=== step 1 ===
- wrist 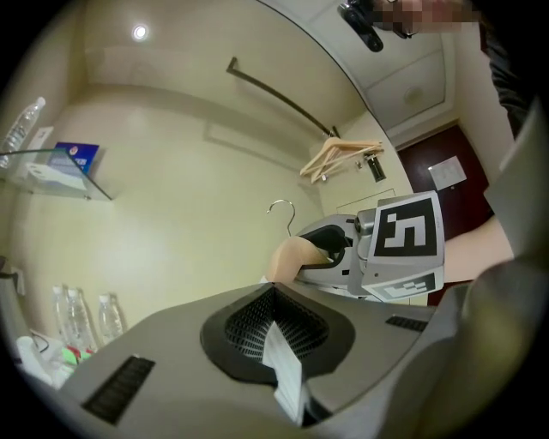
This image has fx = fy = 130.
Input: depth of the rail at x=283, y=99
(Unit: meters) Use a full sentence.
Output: From where the picture was taken, the rail at x=283, y=99 is about 0.451m away.
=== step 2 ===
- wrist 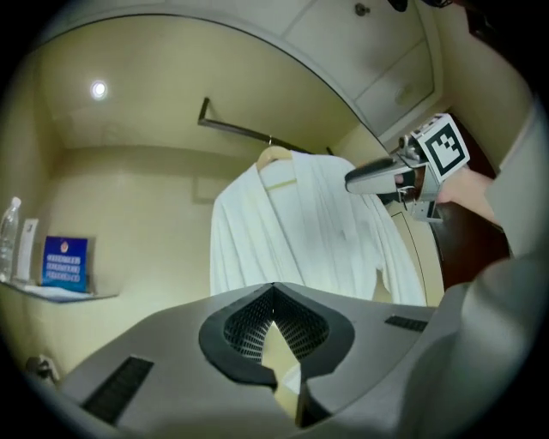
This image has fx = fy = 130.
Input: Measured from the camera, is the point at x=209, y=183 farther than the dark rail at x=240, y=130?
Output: yep
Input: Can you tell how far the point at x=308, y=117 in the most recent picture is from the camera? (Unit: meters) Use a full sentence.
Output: Looking through the camera, the point at x=308, y=117 in the most recent picture is about 0.560m away.
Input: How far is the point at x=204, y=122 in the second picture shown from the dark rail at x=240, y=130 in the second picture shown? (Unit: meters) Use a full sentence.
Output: Taking depth into account, the point at x=204, y=122 in the second picture shown and the dark rail at x=240, y=130 in the second picture shown are 0.120m apart.
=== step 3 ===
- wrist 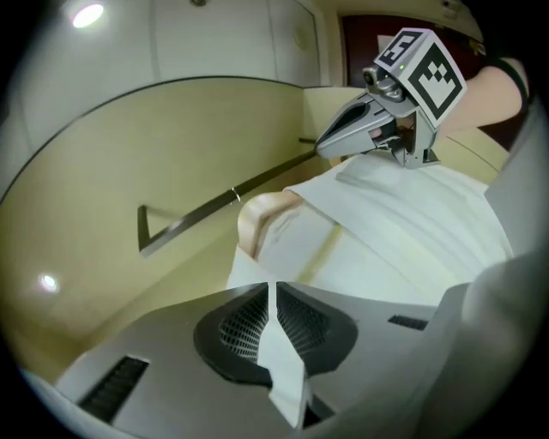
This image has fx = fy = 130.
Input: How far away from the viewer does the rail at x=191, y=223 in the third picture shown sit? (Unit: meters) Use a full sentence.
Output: The rail at x=191, y=223 in the third picture shown has a depth from the camera of 0.225m.
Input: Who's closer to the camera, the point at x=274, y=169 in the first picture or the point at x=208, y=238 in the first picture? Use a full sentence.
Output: Of the point at x=274, y=169 in the first picture and the point at x=208, y=238 in the first picture, the camera is closer to the point at x=208, y=238 in the first picture.
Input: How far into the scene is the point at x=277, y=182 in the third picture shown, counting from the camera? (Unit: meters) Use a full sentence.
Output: Seen from the camera, the point at x=277, y=182 in the third picture shown lies at a depth of 0.635m.
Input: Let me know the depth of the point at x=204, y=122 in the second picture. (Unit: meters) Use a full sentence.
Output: The depth of the point at x=204, y=122 in the second picture is 0.317m.
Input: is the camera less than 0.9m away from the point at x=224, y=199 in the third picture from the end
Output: yep
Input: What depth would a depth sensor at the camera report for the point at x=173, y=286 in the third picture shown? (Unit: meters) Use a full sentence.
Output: From the lens, the point at x=173, y=286 in the third picture shown is about 0.386m away.
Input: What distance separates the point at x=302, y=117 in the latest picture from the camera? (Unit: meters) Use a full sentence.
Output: From the lens, the point at x=302, y=117 in the latest picture is about 0.538m away.
